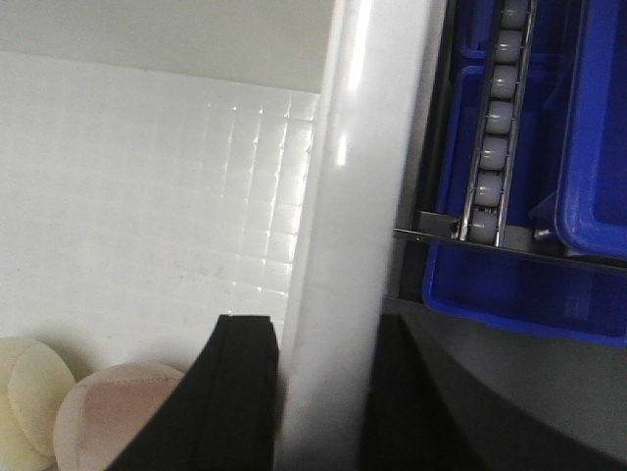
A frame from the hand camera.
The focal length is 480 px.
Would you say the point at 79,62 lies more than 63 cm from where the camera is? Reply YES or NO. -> NO
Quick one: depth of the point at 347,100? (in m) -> 0.079 m
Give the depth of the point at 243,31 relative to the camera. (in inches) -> 9.1 in
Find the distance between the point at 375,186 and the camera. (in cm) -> 8.0 cm
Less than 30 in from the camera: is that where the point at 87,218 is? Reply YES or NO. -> YES
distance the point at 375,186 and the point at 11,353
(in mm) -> 283 mm
